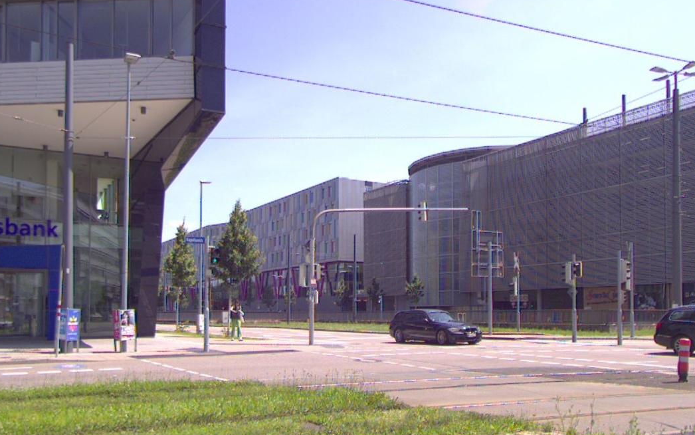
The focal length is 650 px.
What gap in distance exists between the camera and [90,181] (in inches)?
1373

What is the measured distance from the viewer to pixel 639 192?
73.9 m

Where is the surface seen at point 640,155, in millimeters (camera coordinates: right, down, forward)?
(31884, -6221, 74244)

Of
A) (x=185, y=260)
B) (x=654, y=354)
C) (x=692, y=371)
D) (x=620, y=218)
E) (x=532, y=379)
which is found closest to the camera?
(x=532, y=379)

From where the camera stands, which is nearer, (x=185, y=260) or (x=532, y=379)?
(x=532, y=379)

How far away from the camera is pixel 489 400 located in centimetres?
965

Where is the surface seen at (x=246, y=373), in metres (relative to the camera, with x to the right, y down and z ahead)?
(-2.22, 3.27, 13.91)

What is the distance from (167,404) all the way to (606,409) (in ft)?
19.5

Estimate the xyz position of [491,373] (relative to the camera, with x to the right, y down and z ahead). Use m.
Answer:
(3.01, 3.16, 13.66)

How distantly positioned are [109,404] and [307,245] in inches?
690

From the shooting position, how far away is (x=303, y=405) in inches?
340

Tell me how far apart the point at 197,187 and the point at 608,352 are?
25.8 m

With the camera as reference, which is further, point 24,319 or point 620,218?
point 620,218

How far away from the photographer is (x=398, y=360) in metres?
16.8

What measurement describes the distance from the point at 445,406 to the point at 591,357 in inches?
430

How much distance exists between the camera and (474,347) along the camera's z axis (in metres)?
21.3

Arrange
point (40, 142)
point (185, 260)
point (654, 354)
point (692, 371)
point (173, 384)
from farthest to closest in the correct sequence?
point (185, 260) > point (40, 142) > point (654, 354) > point (692, 371) > point (173, 384)

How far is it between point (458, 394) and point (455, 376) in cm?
260

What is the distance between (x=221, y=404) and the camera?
8.53m

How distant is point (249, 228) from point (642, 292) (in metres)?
54.3

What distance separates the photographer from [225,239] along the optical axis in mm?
33587

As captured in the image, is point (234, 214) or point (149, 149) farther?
point (234, 214)

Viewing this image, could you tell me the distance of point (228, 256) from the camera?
33692 millimetres
